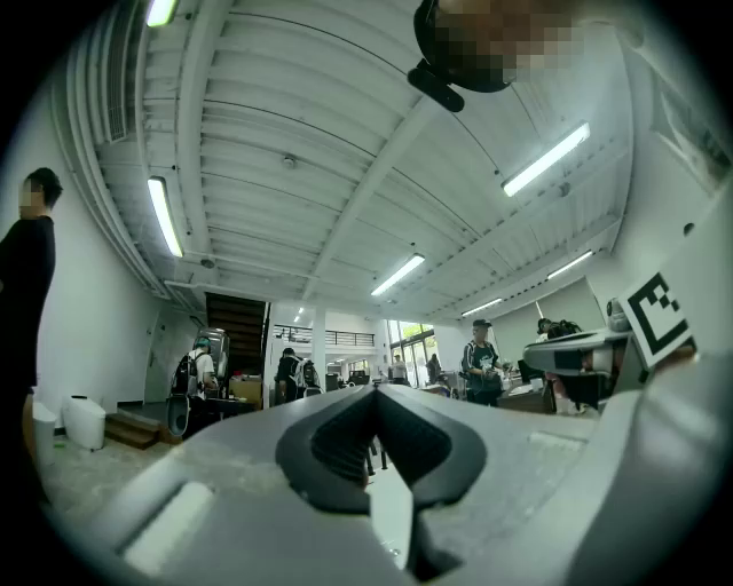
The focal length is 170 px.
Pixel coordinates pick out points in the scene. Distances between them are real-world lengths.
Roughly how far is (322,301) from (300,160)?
2623 millimetres

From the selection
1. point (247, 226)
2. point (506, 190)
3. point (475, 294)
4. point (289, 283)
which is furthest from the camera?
point (475, 294)

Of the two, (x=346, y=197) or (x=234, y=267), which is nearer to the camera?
(x=346, y=197)

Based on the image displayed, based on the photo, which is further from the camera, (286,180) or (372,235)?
(372,235)

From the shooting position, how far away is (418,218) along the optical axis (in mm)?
1951

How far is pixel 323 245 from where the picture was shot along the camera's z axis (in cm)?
225.9

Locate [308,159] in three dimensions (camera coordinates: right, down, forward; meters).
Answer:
(-0.564, -1.226, 1.231)

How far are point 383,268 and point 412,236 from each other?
80.1 cm

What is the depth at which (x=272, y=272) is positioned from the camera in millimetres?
2650

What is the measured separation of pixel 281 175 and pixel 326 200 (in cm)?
52.2

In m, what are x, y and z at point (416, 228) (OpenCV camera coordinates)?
(0.560, -0.905, 2.097)

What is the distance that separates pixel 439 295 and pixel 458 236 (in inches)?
78.82

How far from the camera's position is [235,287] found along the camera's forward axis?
8.604 ft

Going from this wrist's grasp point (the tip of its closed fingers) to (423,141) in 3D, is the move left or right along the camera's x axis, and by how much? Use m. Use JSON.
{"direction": "right", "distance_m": 0.425}

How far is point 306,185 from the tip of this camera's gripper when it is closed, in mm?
1900

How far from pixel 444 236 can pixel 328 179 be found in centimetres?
167.3

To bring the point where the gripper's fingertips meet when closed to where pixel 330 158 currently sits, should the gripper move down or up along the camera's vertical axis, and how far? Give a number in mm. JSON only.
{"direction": "up", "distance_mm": 1287}

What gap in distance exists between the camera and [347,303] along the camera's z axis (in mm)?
3806

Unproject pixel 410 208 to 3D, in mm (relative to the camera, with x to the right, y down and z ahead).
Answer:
(432, -1027, 1821)

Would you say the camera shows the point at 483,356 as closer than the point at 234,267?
Yes

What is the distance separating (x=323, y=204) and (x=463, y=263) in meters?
2.194

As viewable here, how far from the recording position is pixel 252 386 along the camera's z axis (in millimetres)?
2231

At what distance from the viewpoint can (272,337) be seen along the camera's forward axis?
2973 millimetres

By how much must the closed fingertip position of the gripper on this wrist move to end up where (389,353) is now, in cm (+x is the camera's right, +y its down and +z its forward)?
(52.5, 164.2, 509.2)

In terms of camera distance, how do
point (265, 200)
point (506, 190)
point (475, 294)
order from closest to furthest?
point (506, 190) < point (265, 200) < point (475, 294)

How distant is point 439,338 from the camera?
535.1 cm

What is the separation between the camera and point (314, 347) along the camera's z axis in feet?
10.160
